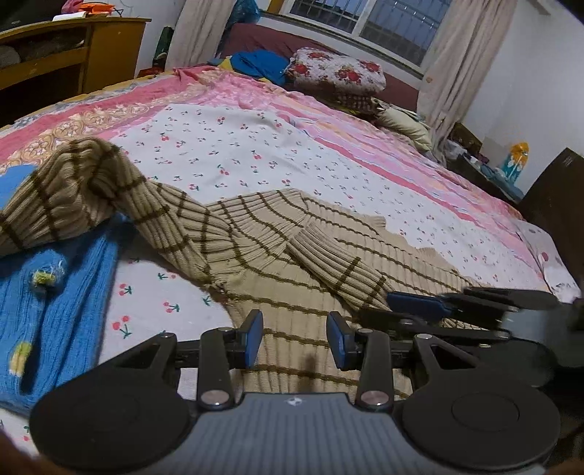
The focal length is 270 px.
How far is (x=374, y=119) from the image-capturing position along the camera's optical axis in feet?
5.116

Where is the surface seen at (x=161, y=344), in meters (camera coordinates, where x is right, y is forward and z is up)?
(-0.047, 0.084, -0.032)

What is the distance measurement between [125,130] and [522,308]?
1.714 feet

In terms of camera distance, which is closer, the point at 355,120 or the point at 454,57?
the point at 355,120

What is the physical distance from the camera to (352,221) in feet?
1.093

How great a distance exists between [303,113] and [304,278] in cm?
69.1

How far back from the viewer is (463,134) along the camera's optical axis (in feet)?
5.628

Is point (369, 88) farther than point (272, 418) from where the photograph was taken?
Yes

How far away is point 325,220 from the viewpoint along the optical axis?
313 millimetres

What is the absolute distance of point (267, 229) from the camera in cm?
26.4

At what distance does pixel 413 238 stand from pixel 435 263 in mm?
73

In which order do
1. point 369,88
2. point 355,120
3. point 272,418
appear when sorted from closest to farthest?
1. point 272,418
2. point 355,120
3. point 369,88

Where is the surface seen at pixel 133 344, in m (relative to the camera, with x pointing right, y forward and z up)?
(-0.107, 0.151, -0.060)

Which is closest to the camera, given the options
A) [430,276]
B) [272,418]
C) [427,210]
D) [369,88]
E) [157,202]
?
[272,418]

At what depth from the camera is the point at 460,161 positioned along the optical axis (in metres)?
1.659

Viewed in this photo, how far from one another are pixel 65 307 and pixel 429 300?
24.9 cm

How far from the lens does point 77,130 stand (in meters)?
0.295

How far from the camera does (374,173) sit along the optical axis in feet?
1.878

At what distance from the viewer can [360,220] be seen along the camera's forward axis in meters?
0.343

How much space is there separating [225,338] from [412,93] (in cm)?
223.4

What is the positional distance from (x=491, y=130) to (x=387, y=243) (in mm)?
2357

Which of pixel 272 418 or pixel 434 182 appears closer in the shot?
pixel 272 418

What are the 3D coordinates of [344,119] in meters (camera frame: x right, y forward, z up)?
(0.197, 0.966, 0.531)
